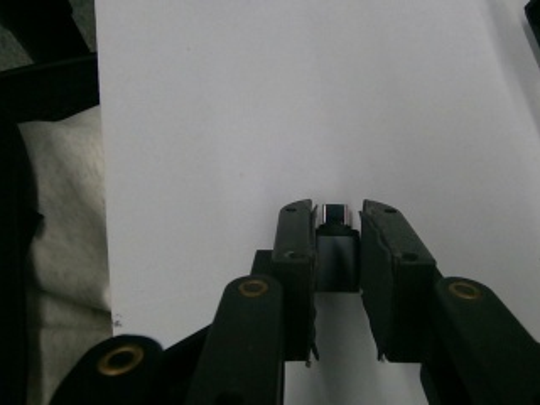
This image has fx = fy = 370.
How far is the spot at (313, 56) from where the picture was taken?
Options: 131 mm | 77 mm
131 mm
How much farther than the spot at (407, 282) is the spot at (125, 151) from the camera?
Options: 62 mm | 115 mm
62 mm
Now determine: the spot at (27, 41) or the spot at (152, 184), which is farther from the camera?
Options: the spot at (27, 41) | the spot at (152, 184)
the spot at (27, 41)
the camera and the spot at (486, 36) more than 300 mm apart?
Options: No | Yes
No
